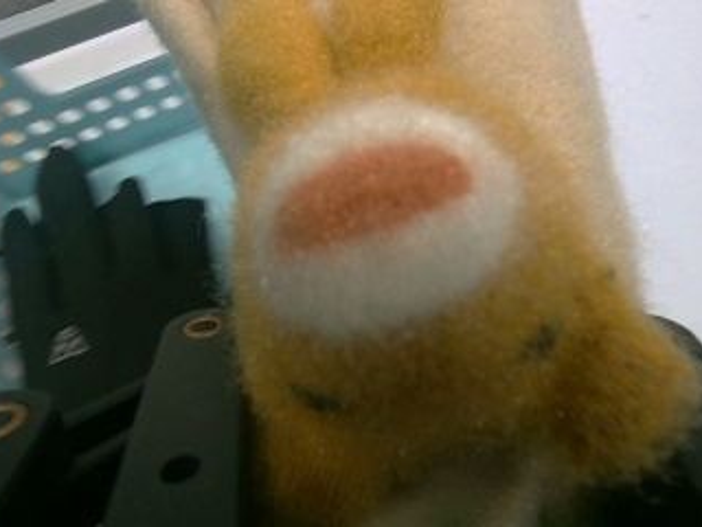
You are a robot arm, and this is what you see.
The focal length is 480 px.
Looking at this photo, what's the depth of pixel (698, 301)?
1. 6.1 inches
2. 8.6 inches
2.
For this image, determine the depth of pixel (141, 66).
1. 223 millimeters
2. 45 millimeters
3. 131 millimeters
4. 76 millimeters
1.
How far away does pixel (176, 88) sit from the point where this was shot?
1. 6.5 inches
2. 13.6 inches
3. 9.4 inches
3.
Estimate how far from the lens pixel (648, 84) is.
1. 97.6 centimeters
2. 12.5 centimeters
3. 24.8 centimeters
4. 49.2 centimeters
3.
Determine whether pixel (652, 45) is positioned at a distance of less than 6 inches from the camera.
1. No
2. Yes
1.
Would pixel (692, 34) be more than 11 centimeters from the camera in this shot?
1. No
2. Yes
2.
